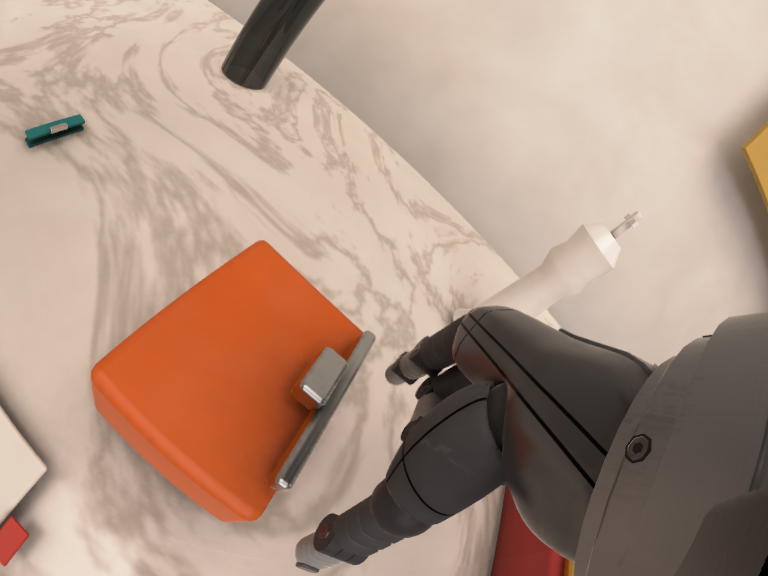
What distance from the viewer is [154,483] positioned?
145 millimetres

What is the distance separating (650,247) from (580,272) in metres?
0.70

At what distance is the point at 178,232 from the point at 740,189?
1.20 m

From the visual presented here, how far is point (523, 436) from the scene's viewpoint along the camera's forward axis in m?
0.06

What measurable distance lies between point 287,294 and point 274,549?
0.502 feet

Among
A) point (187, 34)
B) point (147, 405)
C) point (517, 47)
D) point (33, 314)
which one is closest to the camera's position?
point (147, 405)

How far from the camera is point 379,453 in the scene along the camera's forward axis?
0.840ft

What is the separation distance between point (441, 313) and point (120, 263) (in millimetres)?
346

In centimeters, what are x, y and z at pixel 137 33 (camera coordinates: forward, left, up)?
(34.9, 37.1, 38.4)

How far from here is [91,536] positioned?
4.08 inches

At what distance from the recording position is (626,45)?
56.4 centimetres

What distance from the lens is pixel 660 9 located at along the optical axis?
476 mm

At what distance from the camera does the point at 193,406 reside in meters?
0.12

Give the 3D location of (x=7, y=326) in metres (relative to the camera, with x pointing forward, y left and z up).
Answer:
(0.123, 0.218, -0.022)

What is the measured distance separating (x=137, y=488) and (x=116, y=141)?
28.9 centimetres

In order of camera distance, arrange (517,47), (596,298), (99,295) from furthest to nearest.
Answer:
(596,298), (517,47), (99,295)

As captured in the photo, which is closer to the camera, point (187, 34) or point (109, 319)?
point (109, 319)

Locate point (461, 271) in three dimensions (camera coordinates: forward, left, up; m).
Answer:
(0.540, -0.119, 0.025)

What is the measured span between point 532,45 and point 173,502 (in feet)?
3.17

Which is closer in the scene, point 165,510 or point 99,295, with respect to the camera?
point 165,510

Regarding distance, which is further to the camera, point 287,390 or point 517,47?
point 517,47

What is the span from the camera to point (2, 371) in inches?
4.35

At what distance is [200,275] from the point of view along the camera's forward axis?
9.56 inches
